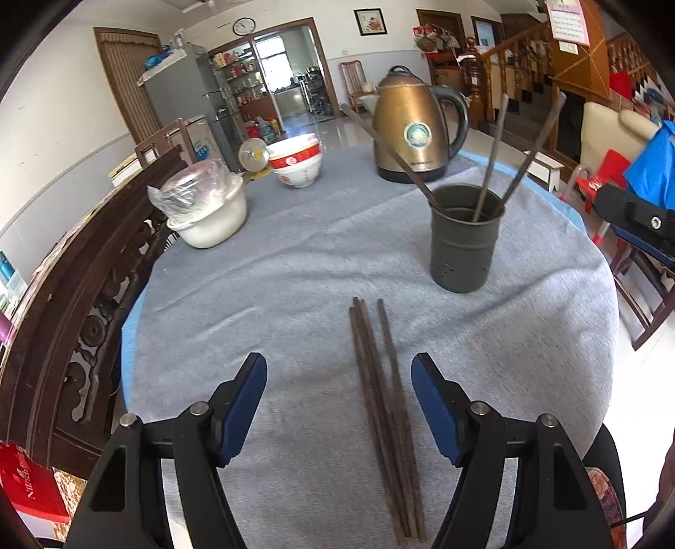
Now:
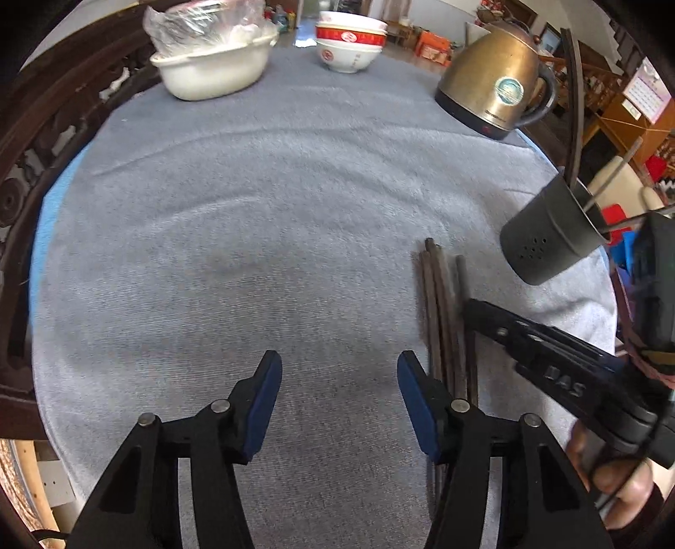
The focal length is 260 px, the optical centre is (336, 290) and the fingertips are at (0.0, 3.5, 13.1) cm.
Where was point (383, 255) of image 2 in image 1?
[329, 319]
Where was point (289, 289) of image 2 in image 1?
[276, 354]
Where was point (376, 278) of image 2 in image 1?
[324, 334]
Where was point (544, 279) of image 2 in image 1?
[473, 282]
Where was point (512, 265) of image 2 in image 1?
[441, 285]
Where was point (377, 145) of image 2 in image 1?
[325, 244]
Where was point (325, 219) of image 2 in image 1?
[293, 309]
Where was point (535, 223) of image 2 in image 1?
[435, 247]
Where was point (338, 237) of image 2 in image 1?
[301, 317]
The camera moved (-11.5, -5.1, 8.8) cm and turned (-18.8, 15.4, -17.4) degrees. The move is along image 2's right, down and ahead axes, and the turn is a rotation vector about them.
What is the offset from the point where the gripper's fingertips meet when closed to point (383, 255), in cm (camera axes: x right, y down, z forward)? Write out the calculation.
Match in image 1: (329, 319)
Lens distortion: small
Without the rotation = (329, 319) rotated by (18.8, -15.4, 17.4) degrees = (261, 218)
Parallax in x = 261 - 383 = -122 px
Pixels from centre = 261 - 336 = -75 px
Depth = (focal length × move right - pixels from centre × move ahead) / parallax = (260 × (-11.5) - (-75) × 8.8) / (-122) = (-2990 - (-660)) / (-122) = -2330 / (-122) = 19.1 cm
Right of the camera = (x - centre x) × depth / focal length = (383 - 336) × 19.1 / 260 = 3.5 cm
Down from the camera = (y - centre y) × depth / focal length = (255 - 290) × 19.1 / 260 = -2.6 cm
Offset = (right, down, depth) - fingertips = (3.5, -2.6, 19.1) - (0.0, 3.5, 13.1) = (3.5, -6.1, 6.0) cm
Between the fingers? no
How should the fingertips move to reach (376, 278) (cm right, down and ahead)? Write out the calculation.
Match in image 1: (324, 334)
Lens distortion: small
Without the rotation = (324, 334) rotated by (18.8, -15.4, 17.4) degrees = (252, 232)
Parallax in x = 252 - 376 = -124 px
Pixels from centre = 252 - 336 = -84 px
Depth = (focal length × move right - pixels from centre × move ahead) / parallax = (260 × (-11.5) - (-84) × 8.8) / (-124) = (-2990 - (-739.2)) / (-124) = -2250.8 / (-124) = 18.2 cm
Right of the camera = (x - centre x) × depth / focal length = (376 - 336) × 18.2 / 260 = 2.8 cm
Down from the camera = (y - centre y) × depth / focal length = (278 - 290) × 18.2 / 260 = -0.8 cm
Offset = (right, down, depth) - fingertips = (2.8, -0.8, 18.2) - (0.0, 3.5, 13.1) = (2.8, -4.3, 5.1) cm
Between the fingers? no
